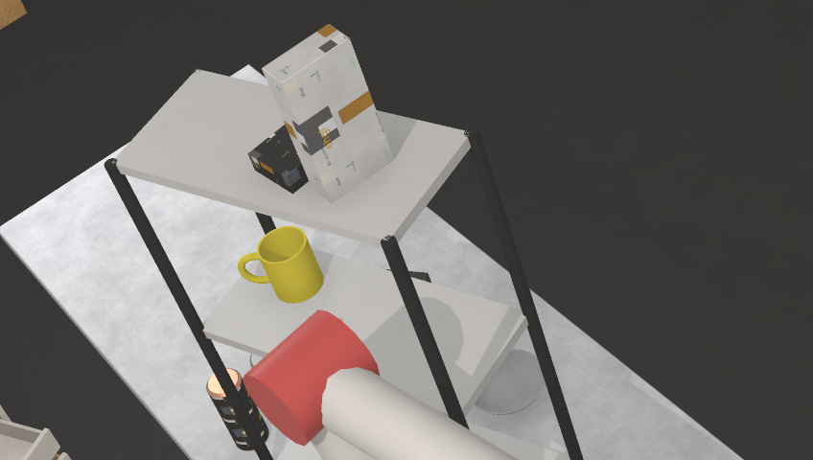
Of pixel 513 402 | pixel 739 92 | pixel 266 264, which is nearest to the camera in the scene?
pixel 266 264

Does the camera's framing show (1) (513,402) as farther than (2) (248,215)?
No

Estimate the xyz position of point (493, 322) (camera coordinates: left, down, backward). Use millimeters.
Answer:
(-108, 115, -2115)

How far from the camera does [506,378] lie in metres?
2.47

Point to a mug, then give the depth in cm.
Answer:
(286, 264), 218.2 cm

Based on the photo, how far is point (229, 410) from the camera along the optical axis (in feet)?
7.99

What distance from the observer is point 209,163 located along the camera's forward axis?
6.532 feet

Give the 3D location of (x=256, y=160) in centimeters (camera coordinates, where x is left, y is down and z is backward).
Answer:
(17.0, -7.9, -193.2)

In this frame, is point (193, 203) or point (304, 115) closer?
point (304, 115)

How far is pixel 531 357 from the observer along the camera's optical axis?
246.0 centimetres

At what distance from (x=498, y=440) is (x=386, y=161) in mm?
620

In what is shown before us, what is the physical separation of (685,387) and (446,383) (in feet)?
5.55

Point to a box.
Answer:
[329, 112]

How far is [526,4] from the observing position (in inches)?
182.46

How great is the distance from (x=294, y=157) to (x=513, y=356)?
68.3 cm

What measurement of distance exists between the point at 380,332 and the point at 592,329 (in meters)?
1.66

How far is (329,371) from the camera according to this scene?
1.87 metres

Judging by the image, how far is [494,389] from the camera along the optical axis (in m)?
2.46

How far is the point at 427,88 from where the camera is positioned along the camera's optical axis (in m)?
4.49
